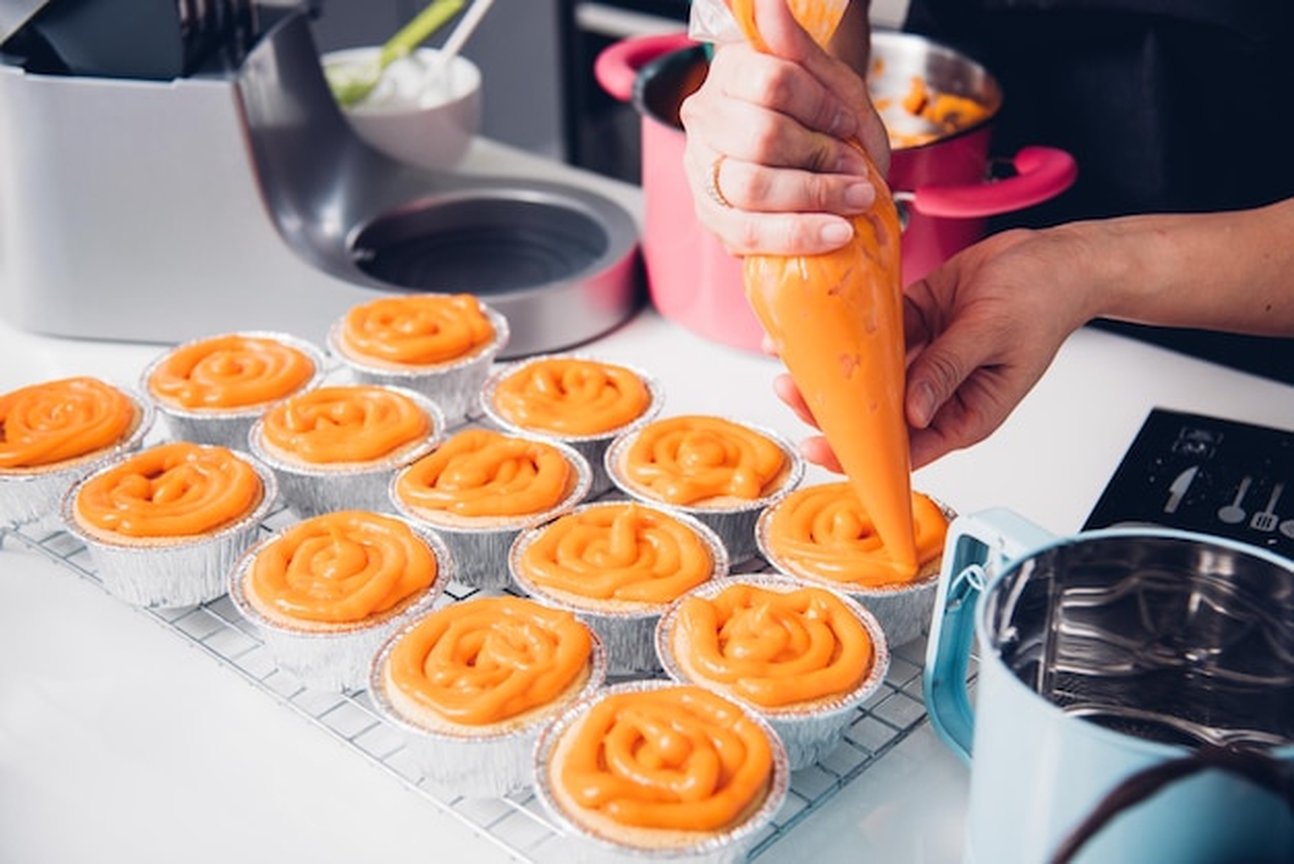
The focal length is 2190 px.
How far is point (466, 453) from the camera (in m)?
0.838
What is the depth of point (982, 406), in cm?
77.8
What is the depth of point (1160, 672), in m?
0.622
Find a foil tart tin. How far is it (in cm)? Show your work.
Pixel: (472, 747)
Edge pixels: (385, 722), (600, 689)
Size in the image = √((600 − 385)² + (722 − 689)²) = 218 px
True size ≈ 6.8 cm
Distance from the camera = focal length × true size / size in the image = 2190 × 6.8 / 218 = 68.3 cm
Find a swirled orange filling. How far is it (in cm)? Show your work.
Pixel: (666, 759)
Edge pixels: (565, 757), (772, 763)
Size in the image = √((772 − 565)² + (763 − 757)²) = 207 px
True size ≈ 6.3 cm
Distance from the camera = focal length × true size / size in the image = 2190 × 6.3 / 207 = 66.7 cm
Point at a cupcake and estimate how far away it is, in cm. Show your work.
Pixel: (482, 689)
Edge pixels: (402, 732), (592, 631)
Size in the image = √((592 − 402)² + (732 − 631)²) = 215 px
True size ≈ 6.9 cm
Distance from the camera = focal length × true size / size in the image = 2190 × 6.9 / 215 = 70.3 cm
